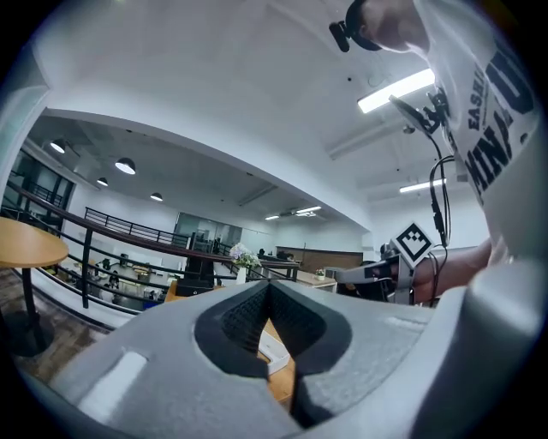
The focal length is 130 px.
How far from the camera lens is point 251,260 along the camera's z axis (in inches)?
39.97

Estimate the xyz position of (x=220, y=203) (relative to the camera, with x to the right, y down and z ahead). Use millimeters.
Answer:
(-2609, -702, 6428)

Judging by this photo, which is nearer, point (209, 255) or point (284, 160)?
point (209, 255)

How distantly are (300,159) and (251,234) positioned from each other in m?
5.41

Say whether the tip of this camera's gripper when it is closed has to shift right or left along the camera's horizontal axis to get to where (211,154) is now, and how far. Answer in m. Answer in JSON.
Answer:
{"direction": "left", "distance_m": 0.748}

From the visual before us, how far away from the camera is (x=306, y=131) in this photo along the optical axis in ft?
7.96

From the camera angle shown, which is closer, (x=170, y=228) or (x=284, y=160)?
(x=284, y=160)

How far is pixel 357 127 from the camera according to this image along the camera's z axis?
6.759 feet

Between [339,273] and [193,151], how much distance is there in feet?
14.99

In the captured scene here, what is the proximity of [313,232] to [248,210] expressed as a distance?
369.0 cm

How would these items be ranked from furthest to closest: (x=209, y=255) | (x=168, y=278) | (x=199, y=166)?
1. (x=168, y=278)
2. (x=199, y=166)
3. (x=209, y=255)

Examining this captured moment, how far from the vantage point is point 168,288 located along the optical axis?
97.0 centimetres

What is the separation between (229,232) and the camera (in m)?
6.81

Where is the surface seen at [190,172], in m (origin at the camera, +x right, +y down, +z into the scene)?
(-3.193, -1.767, 4.523)

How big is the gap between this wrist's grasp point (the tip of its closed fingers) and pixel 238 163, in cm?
171.8

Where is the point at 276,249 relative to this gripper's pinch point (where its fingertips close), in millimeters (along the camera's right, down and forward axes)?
(358, 1885, 7599)

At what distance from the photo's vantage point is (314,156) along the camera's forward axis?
8.078 ft

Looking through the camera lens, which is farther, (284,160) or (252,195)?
(252,195)

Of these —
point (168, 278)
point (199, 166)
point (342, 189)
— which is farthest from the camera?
point (168, 278)

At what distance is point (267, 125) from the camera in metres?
1.87

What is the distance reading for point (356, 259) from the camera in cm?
423.3

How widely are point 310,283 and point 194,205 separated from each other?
6044mm

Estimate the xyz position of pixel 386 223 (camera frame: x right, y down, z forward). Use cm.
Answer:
(397.9, 21.3, 358.5)

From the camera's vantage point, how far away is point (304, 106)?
1960 millimetres

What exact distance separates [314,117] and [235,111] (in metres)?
1.56

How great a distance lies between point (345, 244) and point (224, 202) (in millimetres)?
6023

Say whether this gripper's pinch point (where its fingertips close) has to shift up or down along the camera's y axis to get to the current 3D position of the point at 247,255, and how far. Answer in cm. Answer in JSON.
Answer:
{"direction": "down", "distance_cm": 25.8}
